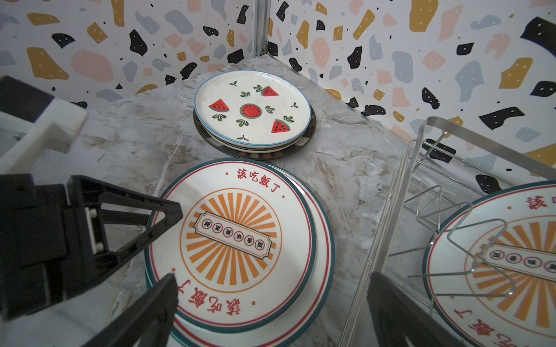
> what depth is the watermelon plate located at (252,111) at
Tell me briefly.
Looking through the camera, the watermelon plate located at (252,111) is about 0.352 m away.
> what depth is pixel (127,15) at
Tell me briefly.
Looking through the camera, pixel (127,15) is about 0.369 m away.
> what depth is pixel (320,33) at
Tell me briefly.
Looking through the camera, pixel (320,33) is about 0.464 m away.
